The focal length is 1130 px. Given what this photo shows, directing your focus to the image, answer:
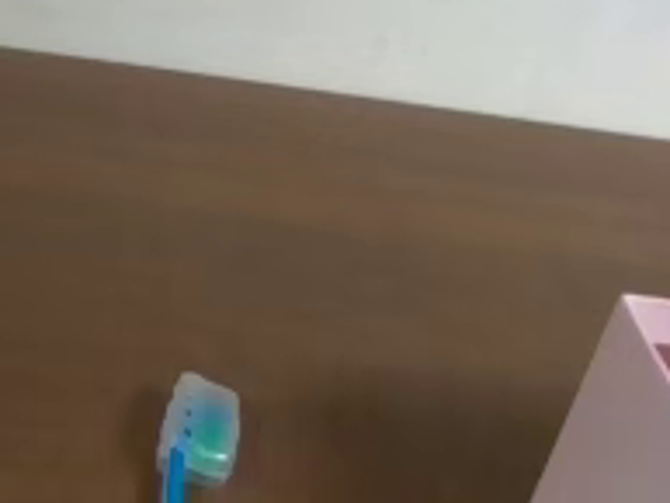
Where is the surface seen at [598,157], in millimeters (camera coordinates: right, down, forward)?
(143, -52, 642)

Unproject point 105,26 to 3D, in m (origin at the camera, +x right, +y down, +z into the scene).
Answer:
(-0.126, -0.124, 0.606)

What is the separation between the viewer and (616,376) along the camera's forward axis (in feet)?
1.053

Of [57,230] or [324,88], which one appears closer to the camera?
[57,230]

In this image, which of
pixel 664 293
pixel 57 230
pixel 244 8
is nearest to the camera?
pixel 57 230

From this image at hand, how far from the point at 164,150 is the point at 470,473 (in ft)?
0.759

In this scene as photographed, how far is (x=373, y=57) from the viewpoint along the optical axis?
0.636m

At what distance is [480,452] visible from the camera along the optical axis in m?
0.399

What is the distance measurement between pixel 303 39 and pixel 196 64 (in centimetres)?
6.1

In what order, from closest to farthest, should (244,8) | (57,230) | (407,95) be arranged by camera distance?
1. (57,230)
2. (244,8)
3. (407,95)

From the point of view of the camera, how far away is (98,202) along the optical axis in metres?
0.482

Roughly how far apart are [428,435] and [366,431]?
23 mm

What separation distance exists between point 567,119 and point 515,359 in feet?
0.848

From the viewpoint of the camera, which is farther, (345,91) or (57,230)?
(345,91)

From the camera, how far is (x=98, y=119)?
0.551 meters

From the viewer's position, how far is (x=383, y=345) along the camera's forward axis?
441 mm

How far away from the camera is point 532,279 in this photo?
1.674 feet

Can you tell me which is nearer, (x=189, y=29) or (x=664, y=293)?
(x=664, y=293)

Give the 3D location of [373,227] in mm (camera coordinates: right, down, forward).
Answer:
(16, -11, 518)

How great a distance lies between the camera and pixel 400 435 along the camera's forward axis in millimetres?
396

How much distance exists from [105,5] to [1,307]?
24.9cm

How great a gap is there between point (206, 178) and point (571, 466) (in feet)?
0.797

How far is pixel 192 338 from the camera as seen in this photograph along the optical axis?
1.367 ft
